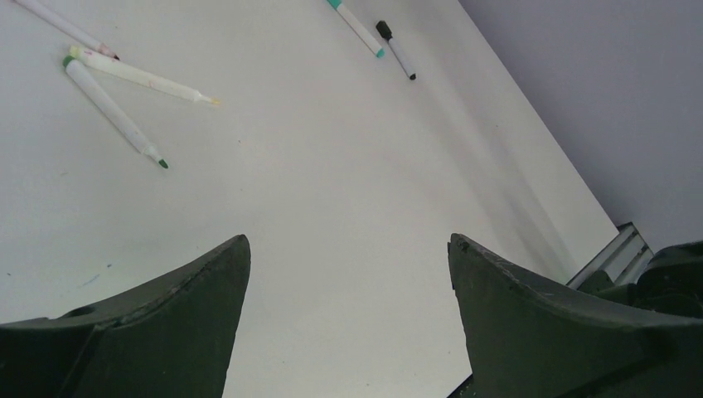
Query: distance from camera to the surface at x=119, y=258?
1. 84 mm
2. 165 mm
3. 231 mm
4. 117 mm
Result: 3. 231 mm
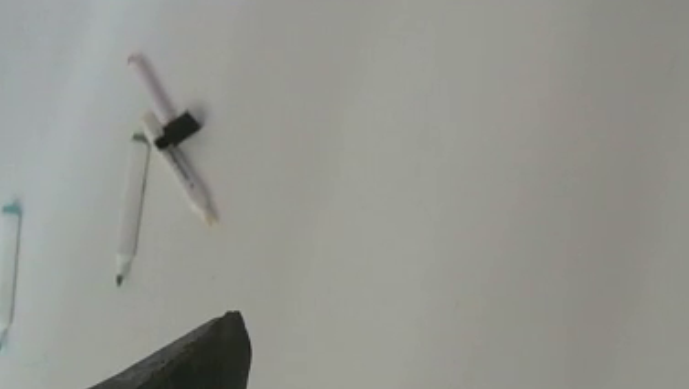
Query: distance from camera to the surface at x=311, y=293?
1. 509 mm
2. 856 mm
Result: 1. 509 mm
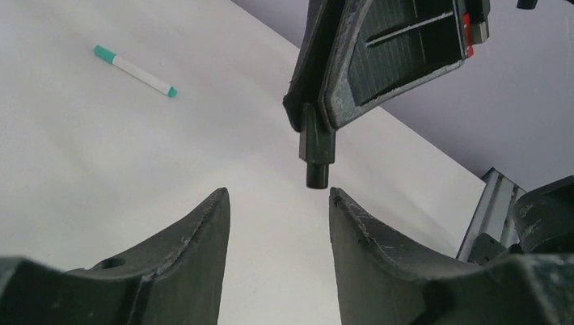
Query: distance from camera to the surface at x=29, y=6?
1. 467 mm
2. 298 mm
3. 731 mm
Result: 1. 467 mm
